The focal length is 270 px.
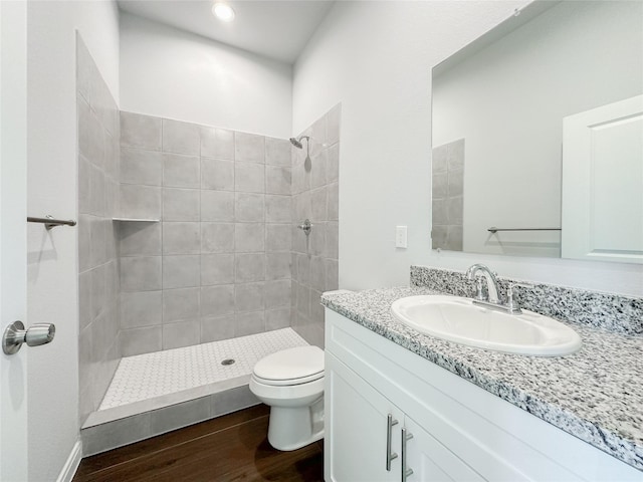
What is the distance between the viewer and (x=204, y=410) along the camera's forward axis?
1.62m

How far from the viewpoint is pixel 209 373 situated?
1.89m

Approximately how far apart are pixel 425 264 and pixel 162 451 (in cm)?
164

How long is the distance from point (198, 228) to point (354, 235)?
53.2 inches

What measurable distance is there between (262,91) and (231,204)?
1099 mm

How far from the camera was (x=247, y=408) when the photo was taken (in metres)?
1.74

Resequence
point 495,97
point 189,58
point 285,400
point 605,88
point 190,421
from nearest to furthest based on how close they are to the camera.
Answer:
point 605,88, point 495,97, point 285,400, point 190,421, point 189,58

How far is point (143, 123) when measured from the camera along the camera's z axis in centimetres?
207

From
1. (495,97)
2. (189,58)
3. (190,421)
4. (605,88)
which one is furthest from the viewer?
(189,58)

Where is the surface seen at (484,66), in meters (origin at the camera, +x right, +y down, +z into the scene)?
(0.64, -0.68, 1.06)

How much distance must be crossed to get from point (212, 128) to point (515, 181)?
2228 mm

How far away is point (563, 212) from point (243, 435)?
1.80m

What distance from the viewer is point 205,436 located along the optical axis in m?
1.50

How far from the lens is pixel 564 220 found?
838 millimetres

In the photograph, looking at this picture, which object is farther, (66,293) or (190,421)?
(190,421)

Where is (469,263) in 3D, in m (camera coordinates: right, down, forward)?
(0.60, 0.09, 1.09)

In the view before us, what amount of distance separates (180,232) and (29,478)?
5.17ft

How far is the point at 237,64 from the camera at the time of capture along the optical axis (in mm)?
2389

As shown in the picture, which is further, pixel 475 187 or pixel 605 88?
pixel 475 187

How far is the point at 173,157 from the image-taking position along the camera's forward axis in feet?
7.13

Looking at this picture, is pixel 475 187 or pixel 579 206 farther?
pixel 475 187

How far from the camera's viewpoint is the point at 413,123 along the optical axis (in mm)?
1309

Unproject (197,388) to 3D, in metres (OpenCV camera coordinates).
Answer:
(-0.77, 0.92, 1.68)
